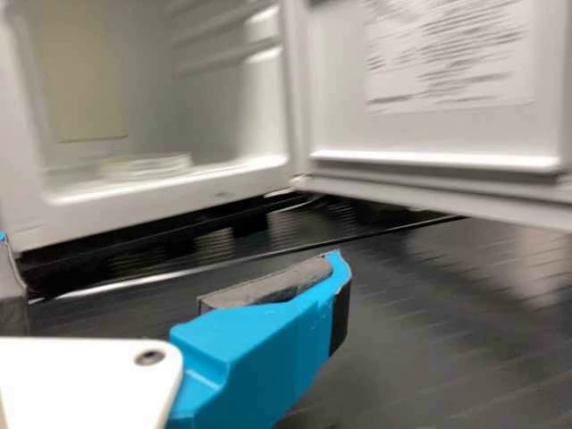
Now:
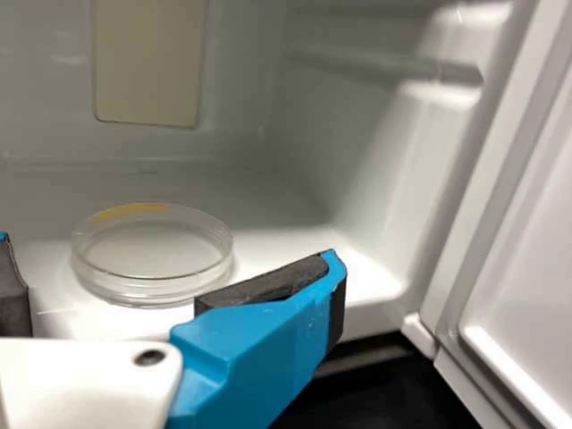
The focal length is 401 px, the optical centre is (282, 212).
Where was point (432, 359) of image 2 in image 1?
[310, 190]
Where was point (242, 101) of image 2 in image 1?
[154, 110]
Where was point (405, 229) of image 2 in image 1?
[275, 128]
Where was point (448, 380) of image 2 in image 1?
[318, 189]
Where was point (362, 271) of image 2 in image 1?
[261, 161]
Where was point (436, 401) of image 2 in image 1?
[321, 216]
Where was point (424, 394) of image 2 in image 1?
[314, 216]
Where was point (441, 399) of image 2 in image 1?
[323, 214]
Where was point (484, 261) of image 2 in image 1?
[311, 118]
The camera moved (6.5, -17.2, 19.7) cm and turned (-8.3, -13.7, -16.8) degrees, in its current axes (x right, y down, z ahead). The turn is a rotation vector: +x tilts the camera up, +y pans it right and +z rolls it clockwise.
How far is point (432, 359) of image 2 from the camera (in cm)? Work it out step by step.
In image 1: (310, 190)
Lens distortion: small
With the camera's turn undone = (310, 190) rotated by (8.3, 13.7, 16.8) degrees = (425, 153)
Parallax in y = 153 - 359 = -206 px
Pixels from centre = 153 - 212 = -59 px
Depth = (focal length × move down - pixels from centre × move ahead) / parallax = (401 × (-17.2) - (-59) × 19.7) / (-206) = (-6897.2 - (-1162.3)) / (-206) = -5734.9 / (-206) = 27.8 cm
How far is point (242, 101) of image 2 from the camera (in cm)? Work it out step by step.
In image 1: (154, 110)
Lens distortion: small
With the camera's turn undone = (154, 110) rotated by (8.3, 13.7, 16.8) degrees = (292, 31)
Parallax in y = 31 - 101 = -70 px
Pixels from centre = 31 - 212 = -181 px
Depth = (focal length × move down - pixels from centre × move ahead) / parallax = (401 × (-17.2) - (-181) × 19.7) / (-70) = (-6897.2 - (-3565.7)) / (-70) = -3331.5 / (-70) = 47.6 cm
